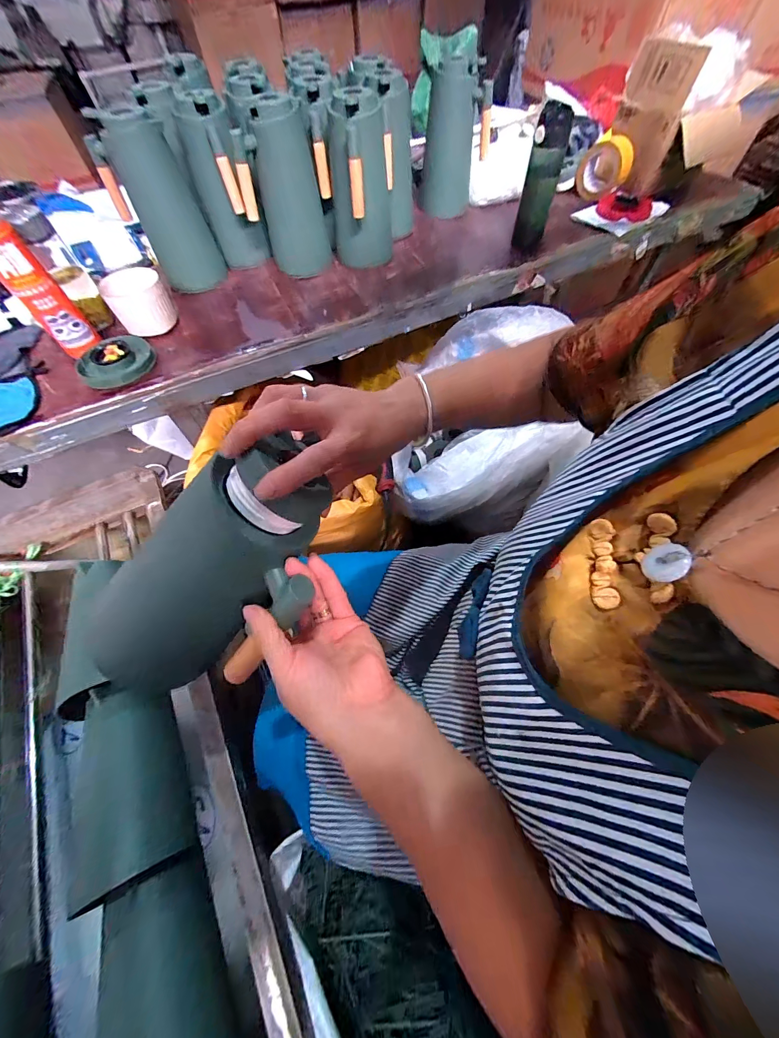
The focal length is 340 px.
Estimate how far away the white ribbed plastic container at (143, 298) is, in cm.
66.1
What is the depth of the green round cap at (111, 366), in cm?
62.7
